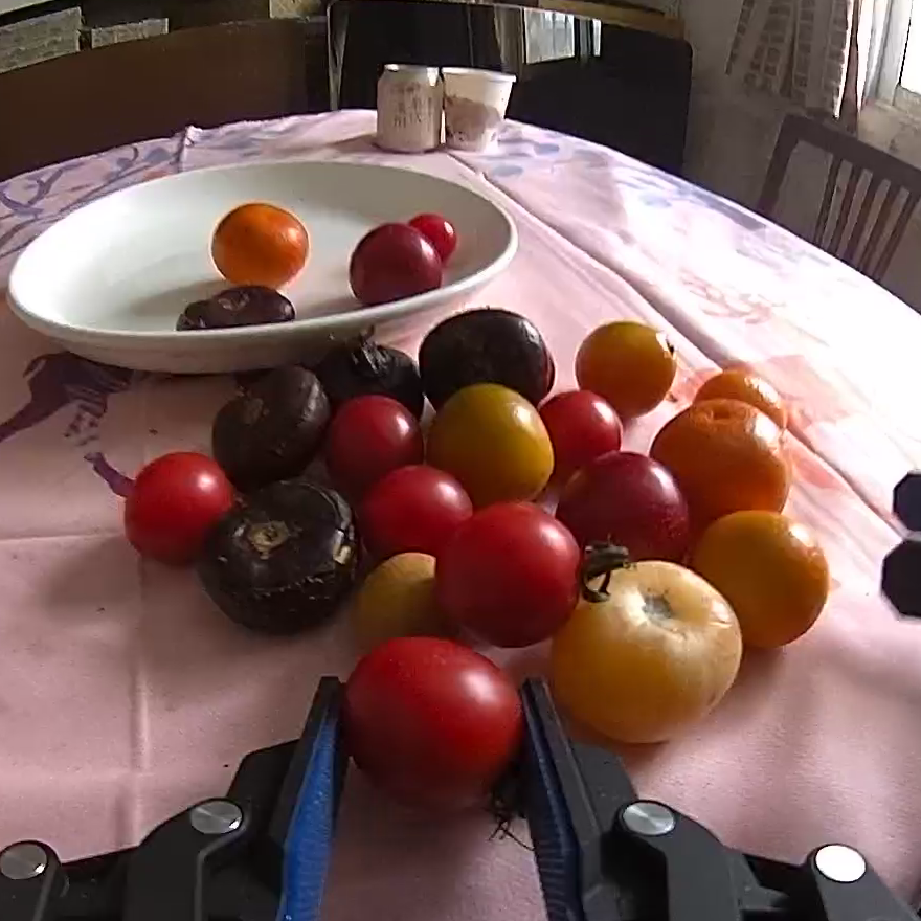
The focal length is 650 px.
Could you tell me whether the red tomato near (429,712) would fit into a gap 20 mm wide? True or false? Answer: False.
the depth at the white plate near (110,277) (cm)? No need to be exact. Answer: Roughly 30 cm.
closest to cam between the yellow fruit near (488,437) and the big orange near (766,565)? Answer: The big orange.
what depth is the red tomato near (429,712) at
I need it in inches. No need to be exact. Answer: Roughly 4 in.
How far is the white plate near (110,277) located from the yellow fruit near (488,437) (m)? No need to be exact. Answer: Roughly 0.25 m.
